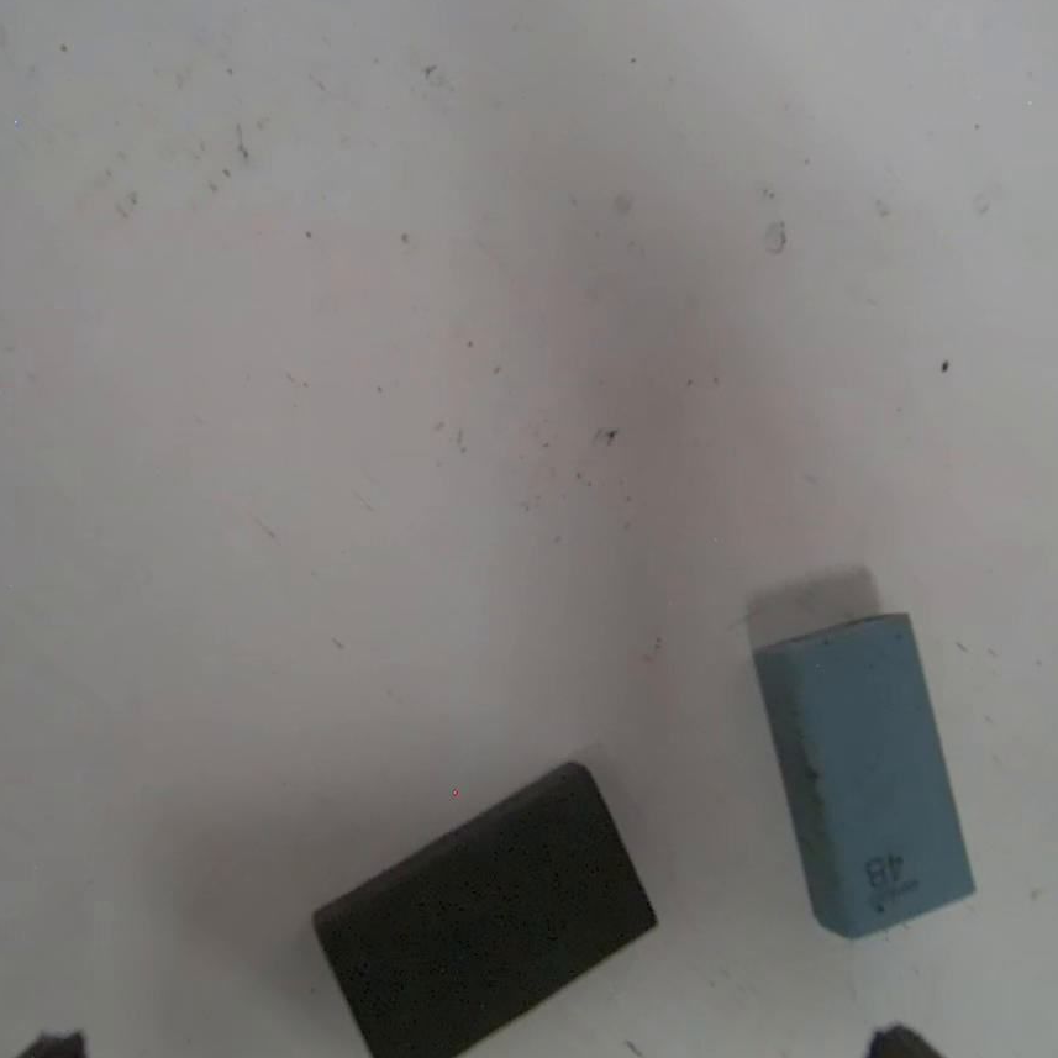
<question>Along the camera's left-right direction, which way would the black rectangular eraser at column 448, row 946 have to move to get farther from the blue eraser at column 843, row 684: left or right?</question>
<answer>Left.</answer>
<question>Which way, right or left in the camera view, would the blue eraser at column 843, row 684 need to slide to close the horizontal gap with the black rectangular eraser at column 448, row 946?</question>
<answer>Left.</answer>
